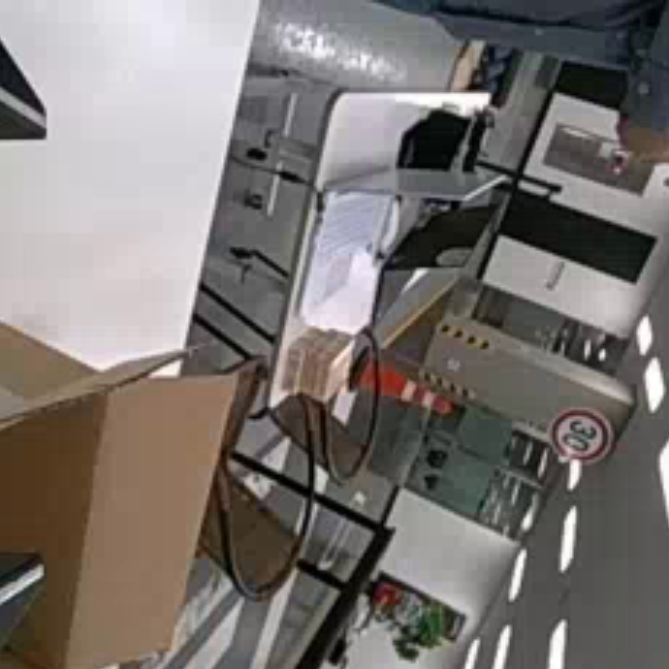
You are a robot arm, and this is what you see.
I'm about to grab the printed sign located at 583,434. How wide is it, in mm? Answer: Roughly 439 mm.
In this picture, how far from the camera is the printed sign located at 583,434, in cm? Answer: Roughly 470.1 cm.
